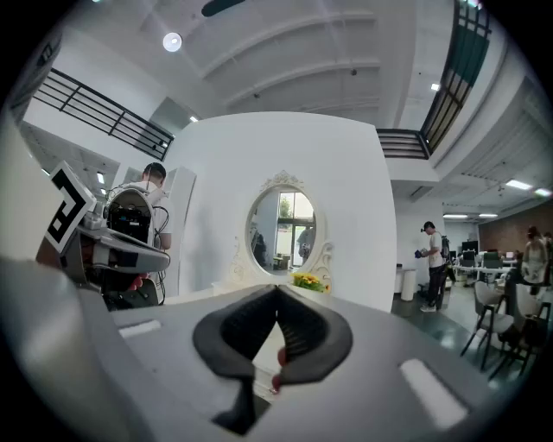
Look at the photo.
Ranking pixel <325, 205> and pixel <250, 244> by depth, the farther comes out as pixel <250, 244>.
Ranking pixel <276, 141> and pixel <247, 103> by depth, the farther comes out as pixel <247, 103>.
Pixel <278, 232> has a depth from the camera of 82 cm.
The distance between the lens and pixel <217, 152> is 135 cm.
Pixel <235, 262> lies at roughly 82 cm from the camera.
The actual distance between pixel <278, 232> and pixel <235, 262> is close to 35 cm.
